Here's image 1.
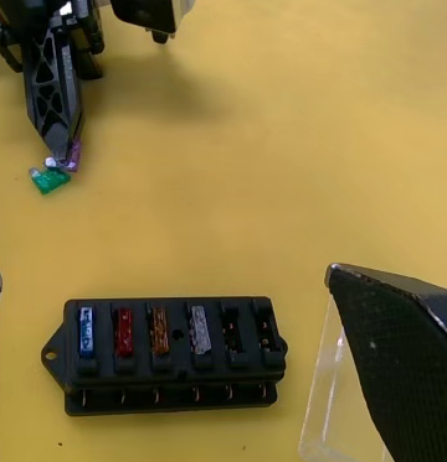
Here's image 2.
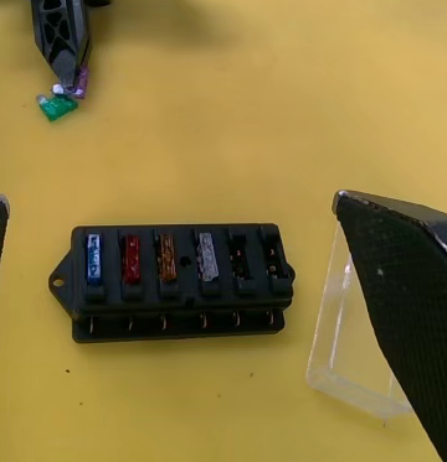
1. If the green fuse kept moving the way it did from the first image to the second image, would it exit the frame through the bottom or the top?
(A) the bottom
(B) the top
(B) the top
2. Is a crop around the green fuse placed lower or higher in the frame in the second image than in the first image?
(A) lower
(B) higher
(B) higher
